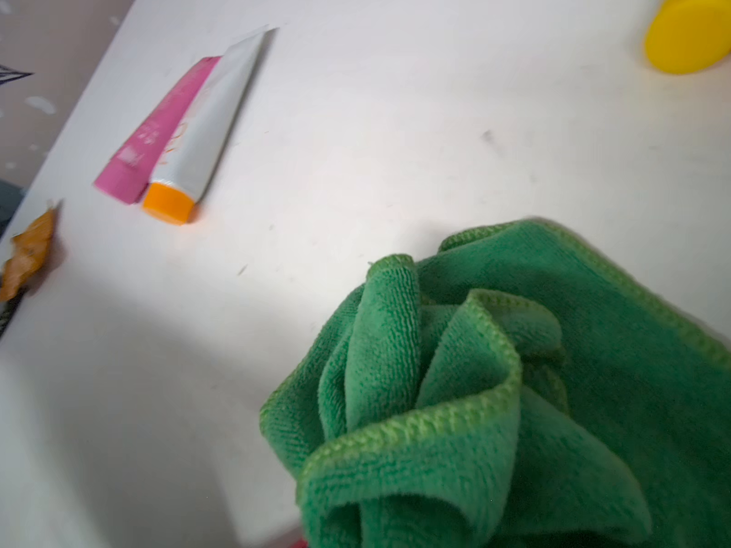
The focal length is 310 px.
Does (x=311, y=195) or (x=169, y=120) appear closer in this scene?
(x=311, y=195)

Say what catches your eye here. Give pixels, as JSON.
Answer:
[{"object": "bunched green microfibre cloth", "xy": [564, 403]}]

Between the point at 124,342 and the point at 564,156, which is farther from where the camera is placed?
the point at 124,342

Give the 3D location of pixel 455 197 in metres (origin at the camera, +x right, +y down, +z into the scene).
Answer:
(0.040, -0.031, 0.132)

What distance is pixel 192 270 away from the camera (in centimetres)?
21.0

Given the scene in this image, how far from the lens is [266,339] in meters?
0.163

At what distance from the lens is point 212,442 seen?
166mm

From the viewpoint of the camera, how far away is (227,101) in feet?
0.751

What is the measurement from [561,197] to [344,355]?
9.7 cm

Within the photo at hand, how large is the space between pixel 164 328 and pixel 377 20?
0.225m

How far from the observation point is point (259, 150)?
0.681 ft

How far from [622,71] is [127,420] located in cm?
31.3

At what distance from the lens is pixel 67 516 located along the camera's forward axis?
0.711 feet

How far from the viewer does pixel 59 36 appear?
0.460 meters

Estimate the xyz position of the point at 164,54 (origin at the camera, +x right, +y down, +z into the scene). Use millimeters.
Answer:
(-214, -219, 342)

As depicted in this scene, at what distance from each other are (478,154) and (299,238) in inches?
3.86

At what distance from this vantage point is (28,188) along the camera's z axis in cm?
47.4

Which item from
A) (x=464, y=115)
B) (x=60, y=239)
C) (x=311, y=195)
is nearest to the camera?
(x=464, y=115)
